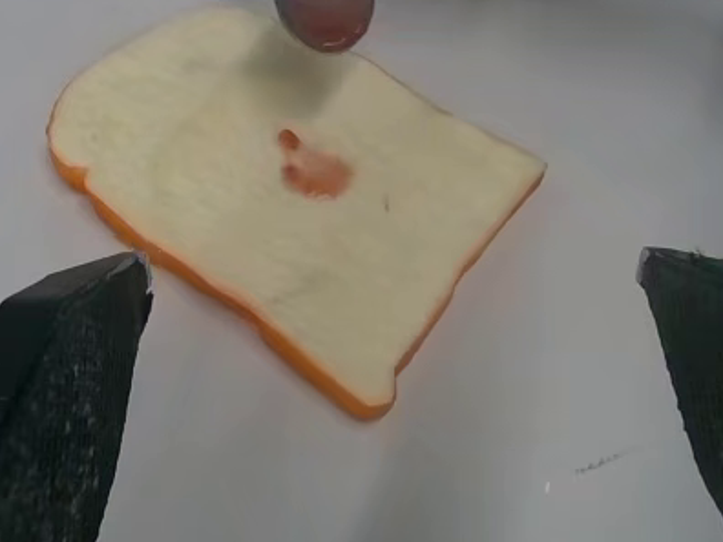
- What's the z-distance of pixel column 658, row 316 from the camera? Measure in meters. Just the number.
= 0.104
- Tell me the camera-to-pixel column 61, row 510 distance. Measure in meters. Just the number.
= 0.071
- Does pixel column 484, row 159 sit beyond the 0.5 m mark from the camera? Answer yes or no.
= no
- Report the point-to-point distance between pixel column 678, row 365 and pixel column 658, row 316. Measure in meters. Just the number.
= 0.009
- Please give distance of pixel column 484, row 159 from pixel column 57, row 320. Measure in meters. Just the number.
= 0.179
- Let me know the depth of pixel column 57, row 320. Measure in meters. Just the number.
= 0.072
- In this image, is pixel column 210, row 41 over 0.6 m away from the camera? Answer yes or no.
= no
